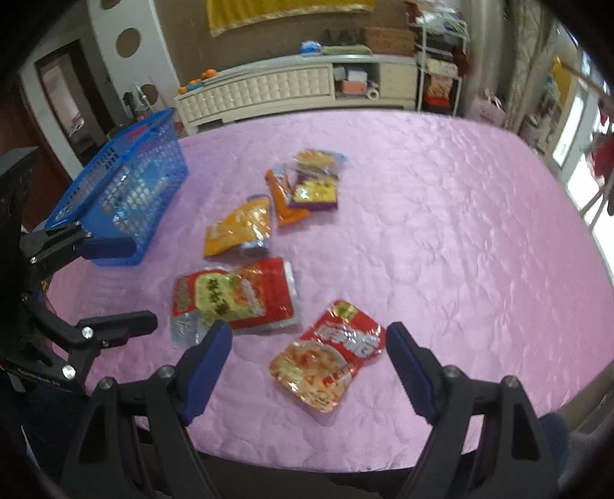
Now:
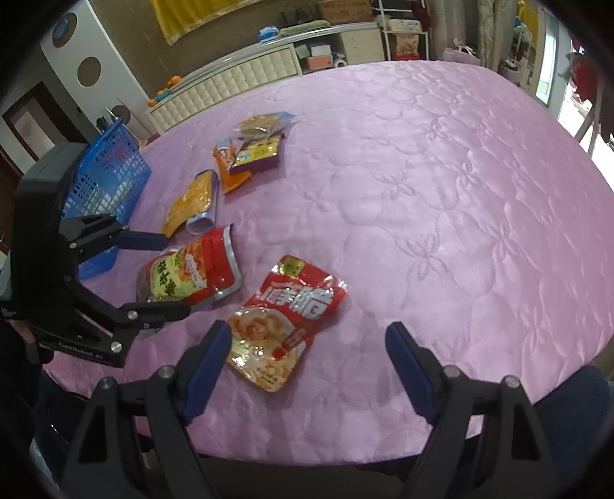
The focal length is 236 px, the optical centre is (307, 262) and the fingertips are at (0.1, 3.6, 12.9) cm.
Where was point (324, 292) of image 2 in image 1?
[373, 338]
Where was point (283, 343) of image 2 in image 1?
[333, 373]
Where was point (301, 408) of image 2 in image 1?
[342, 425]
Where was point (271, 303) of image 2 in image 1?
[326, 340]
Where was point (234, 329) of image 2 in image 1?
[289, 356]
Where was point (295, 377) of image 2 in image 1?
[340, 401]
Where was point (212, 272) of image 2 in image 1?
[272, 303]
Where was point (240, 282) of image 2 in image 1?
[297, 316]
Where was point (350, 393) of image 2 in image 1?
[382, 416]
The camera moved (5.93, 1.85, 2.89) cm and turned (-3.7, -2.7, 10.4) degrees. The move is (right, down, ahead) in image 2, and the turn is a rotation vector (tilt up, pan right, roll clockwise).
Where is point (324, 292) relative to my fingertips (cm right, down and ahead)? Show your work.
Same point in image 1: (373, 338)
Lens distortion: too large to triangulate
Estimated depth ≈ 14.8 cm
Right of the camera = (x - centre x) × depth / focal length = (324 - 307) × 14.8 / 236 = 1.1 cm
Down from the camera = (y - centre y) × depth / focal length = (292 - 262) × 14.8 / 236 = 1.9 cm
From the fingertips = (right, down, depth) - fingertips = (1.1, 1.9, 14.8) - (0.1, 3.6, 12.9) = (1.0, -1.7, 1.9) cm
Between the fingers? no
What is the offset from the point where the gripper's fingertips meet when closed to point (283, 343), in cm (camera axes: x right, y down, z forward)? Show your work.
Same point in image 1: (333, 373)
Lens distortion: too large to triangulate
Estimated depth ≈ 14.1 cm
Right of the camera ≈ -1.6 cm
Down from the camera ≈ 5.1 cm
From the fingertips = (right, down, depth) - fingertips = (-1.6, 5.1, 14.1) - (0.1, 3.6, 12.9) = (-1.7, 1.5, 1.2) cm
Between the fingers? maybe
